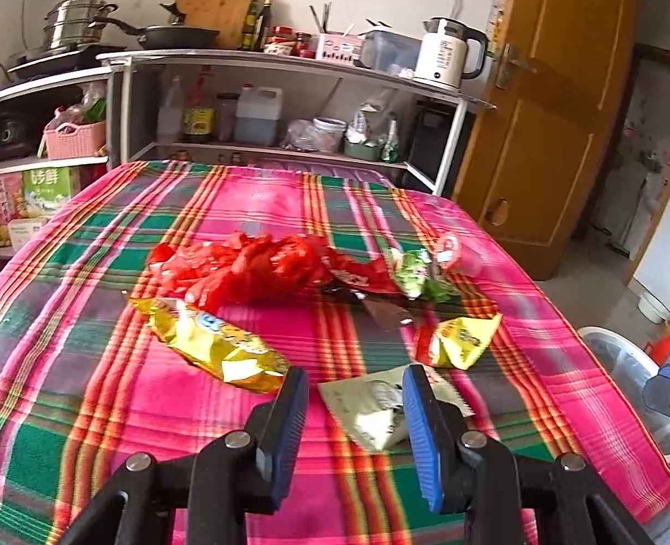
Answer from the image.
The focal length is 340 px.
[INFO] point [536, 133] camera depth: 42.3 inches
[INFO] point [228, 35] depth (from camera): 37.6 inches
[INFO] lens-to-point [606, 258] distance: 90.6 inches
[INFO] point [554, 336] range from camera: 11.1 inches
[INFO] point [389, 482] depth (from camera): 5.7 inches
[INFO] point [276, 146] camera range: 46.6 inches
